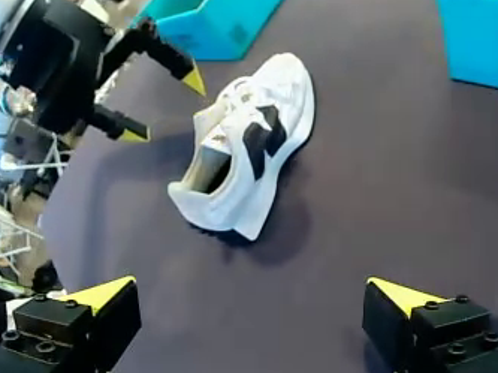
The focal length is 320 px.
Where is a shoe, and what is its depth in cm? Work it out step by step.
Location: (259, 122)
Edges: (196, 115), (284, 161)
Size in pixels = √((284 − 196)² + (161 − 115)²) = 99 px
Actual size ≈ 12.9 cm
Distance from the camera = focal length × actual size ÷ size in pixels = 320 × 12.9 ÷ 99 = 41.7 cm
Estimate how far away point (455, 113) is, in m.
0.322
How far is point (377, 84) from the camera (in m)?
0.405
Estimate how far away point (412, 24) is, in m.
0.415
